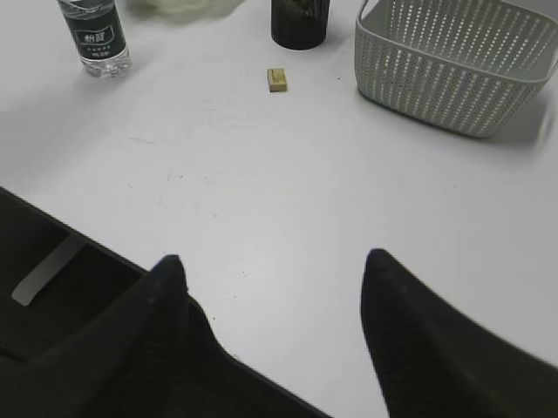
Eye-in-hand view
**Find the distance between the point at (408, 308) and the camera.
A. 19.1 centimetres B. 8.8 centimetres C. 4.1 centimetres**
B

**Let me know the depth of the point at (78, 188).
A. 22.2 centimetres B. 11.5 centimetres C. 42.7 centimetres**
C

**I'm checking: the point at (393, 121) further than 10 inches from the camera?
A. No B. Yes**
B

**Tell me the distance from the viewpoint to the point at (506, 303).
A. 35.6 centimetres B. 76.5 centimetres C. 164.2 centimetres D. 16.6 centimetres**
A

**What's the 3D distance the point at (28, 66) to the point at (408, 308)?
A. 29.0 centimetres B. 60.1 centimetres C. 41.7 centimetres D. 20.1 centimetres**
B

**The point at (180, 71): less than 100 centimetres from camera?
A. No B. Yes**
B

